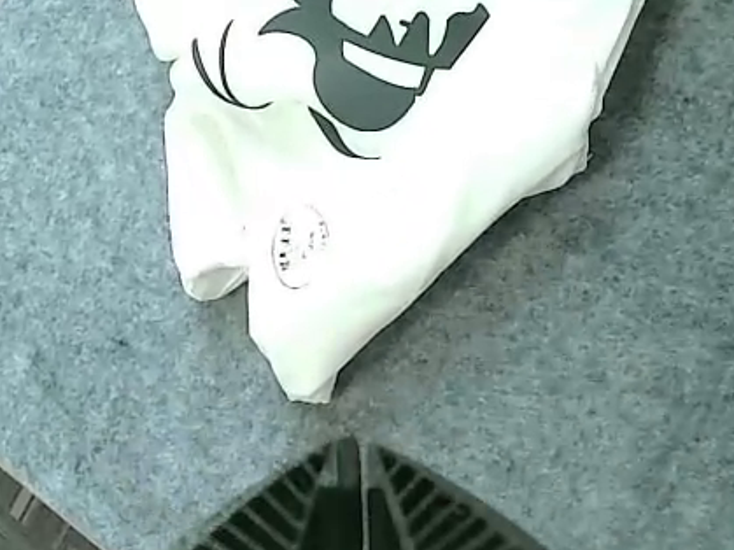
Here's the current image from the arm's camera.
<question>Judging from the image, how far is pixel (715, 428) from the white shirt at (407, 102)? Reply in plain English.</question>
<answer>Roughly 5.1 in in a straight line.</answer>
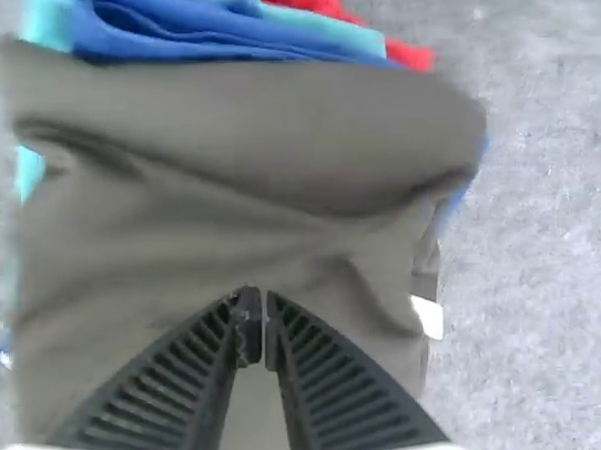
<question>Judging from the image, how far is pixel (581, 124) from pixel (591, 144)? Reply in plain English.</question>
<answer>Roughly 0.5 in in a straight line.</answer>
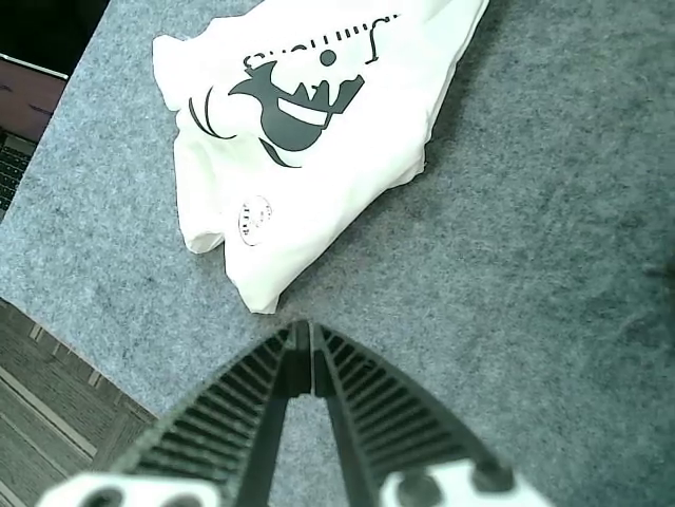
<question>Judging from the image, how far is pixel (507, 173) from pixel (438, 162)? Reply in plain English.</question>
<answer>Roughly 1.4 in in a straight line.</answer>
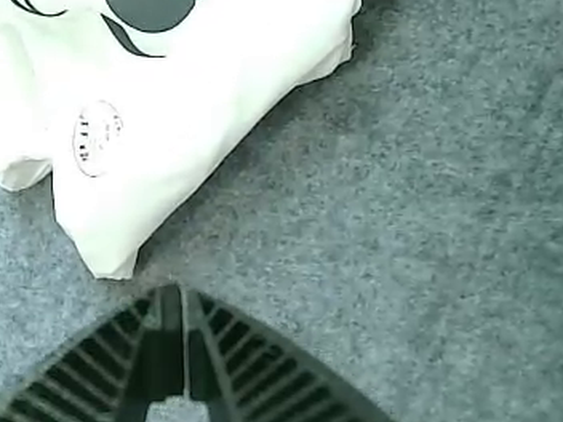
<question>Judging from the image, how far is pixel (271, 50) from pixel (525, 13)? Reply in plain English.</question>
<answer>Roughly 3.3 in in a straight line.</answer>
